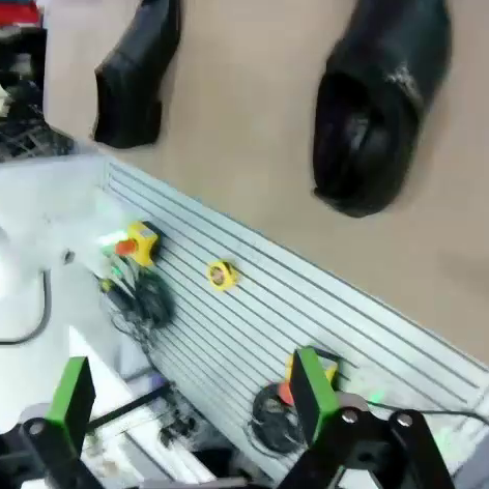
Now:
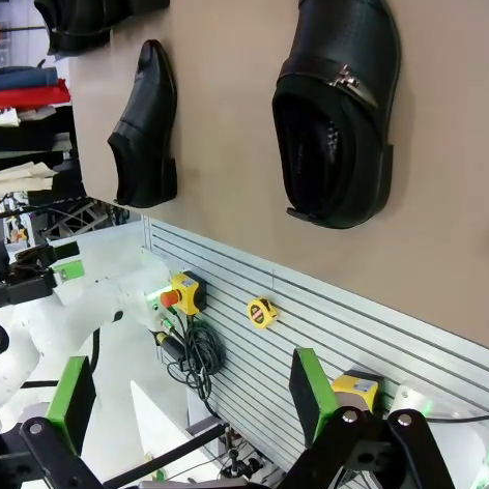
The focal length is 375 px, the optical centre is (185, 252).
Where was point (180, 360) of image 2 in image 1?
[126, 310]
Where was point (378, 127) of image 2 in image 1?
[419, 131]
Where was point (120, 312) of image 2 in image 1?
[70, 255]
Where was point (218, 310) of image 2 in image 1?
[172, 264]
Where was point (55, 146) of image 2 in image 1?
[13, 67]
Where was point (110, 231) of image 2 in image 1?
[60, 164]
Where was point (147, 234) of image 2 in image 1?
[102, 173]
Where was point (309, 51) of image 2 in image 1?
[370, 36]
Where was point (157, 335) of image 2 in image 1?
[104, 282]
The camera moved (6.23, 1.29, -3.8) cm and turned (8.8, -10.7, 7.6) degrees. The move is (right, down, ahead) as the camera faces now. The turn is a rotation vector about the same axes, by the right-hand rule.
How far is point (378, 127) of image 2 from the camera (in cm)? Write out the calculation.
Same point in image 1: (419, 131)
Lens distortion: too large to triangulate
Depth ≈ 25.8 cm
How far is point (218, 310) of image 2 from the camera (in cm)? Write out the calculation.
Same point in image 1: (172, 264)
Lens distortion: small
Corrected for the turn = (172, 264) rotated by (-8.8, 10.7, -7.6) degrees = (248, 320)
Disparity in x = 248 - 218 = 30 px
Pixels from centre = 248 - 185 = 63 px
Depth = (focal length * move right - pixels from centre * move ahead) / disparity = (375 * 6.23 - 63 * (-3.8)) / 30 = (2336.25 - (-239.4)) / 30 = 2575.65 / 30 = 85.9 cm
